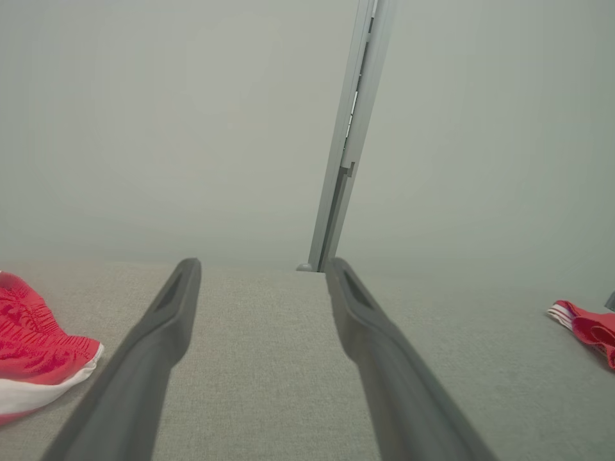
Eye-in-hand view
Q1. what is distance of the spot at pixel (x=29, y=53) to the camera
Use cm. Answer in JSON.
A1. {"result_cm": 51.2}

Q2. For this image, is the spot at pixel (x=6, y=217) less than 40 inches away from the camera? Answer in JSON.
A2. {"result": true}

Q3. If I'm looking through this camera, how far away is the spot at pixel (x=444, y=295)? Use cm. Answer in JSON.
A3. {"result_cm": 48.4}

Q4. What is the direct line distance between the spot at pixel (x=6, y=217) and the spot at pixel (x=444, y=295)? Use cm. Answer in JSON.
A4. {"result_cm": 87.3}

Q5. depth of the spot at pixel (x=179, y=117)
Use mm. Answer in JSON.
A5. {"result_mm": 612}

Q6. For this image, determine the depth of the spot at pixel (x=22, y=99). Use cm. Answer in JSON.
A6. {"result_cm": 53.4}

